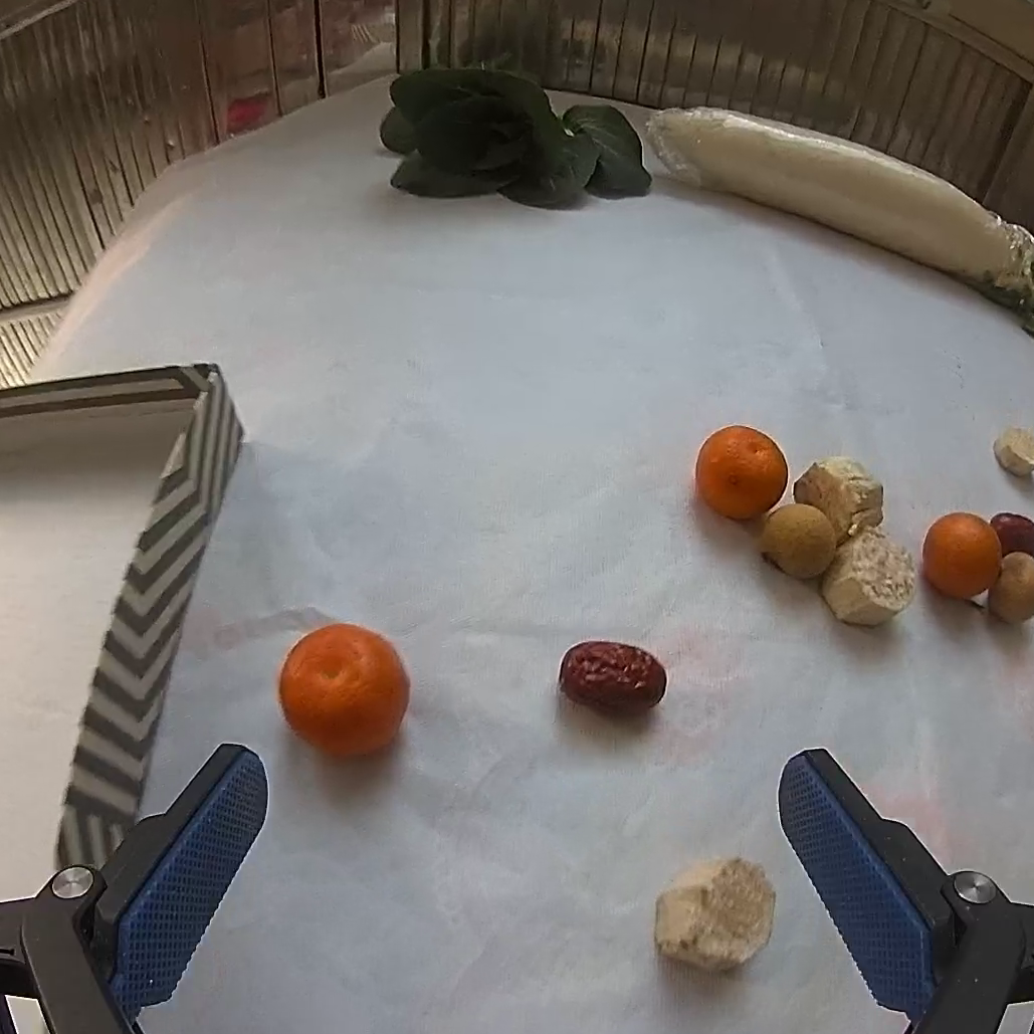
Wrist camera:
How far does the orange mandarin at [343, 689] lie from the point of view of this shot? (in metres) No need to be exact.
Estimated at 0.14 m.
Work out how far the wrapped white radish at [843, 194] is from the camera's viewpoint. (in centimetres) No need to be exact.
It's about 31 cm away.
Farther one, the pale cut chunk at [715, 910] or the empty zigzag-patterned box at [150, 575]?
The empty zigzag-patterned box is the farther one.
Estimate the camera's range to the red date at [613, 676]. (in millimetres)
The red date at [613, 676] sits about 160 mm away.
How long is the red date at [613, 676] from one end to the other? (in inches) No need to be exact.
Around 1 in, longest side.
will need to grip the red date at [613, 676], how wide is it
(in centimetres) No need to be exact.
Something like 2 cm.
